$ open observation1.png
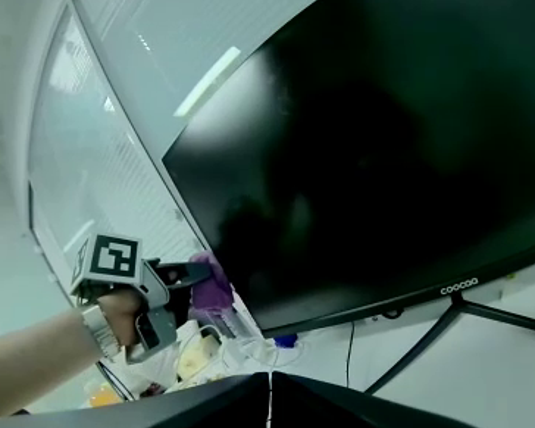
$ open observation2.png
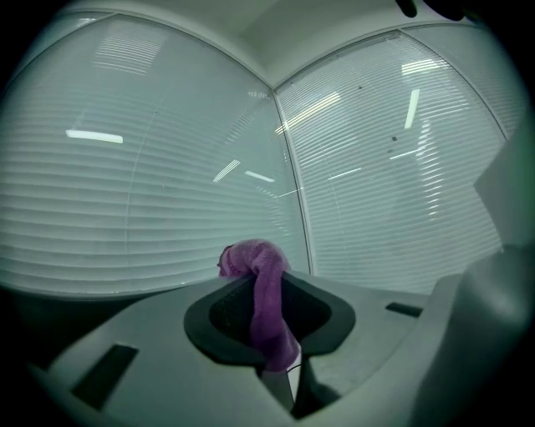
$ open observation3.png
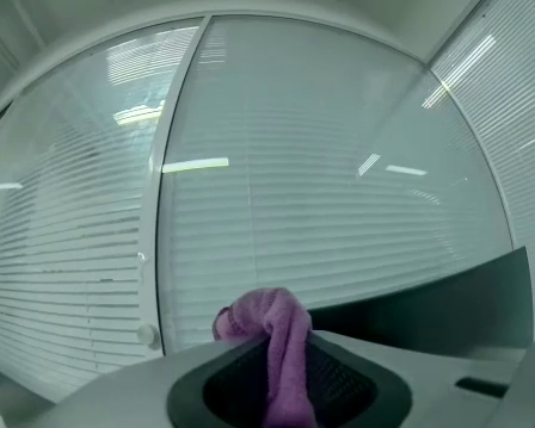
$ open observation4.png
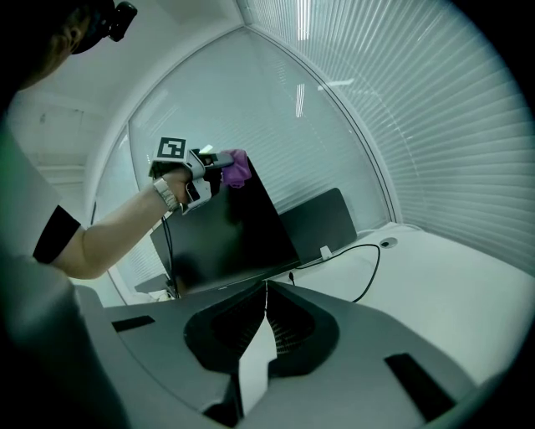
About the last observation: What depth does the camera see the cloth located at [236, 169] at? 12.8 inches
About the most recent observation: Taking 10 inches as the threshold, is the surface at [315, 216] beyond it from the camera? yes
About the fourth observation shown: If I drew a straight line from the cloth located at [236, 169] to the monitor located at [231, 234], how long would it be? 7.9 inches
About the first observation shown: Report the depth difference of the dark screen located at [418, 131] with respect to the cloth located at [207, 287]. -5.8 inches
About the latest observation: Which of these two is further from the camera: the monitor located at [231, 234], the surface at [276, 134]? the surface at [276, 134]
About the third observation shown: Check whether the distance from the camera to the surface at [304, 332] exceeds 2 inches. yes
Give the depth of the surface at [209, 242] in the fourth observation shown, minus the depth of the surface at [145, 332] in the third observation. 7.7 inches
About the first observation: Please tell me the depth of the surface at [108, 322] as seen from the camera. 7.9 inches
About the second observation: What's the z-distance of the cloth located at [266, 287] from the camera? 3.6 inches
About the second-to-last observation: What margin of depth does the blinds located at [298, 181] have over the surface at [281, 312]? 9.9 inches
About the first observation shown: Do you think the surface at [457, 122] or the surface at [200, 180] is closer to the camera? the surface at [457, 122]
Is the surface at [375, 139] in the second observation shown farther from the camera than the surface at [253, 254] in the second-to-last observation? yes
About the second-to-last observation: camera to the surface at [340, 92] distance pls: 18.6 inches
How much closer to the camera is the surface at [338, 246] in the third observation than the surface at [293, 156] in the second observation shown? 15.5 inches
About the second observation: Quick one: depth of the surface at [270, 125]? 24.5 inches
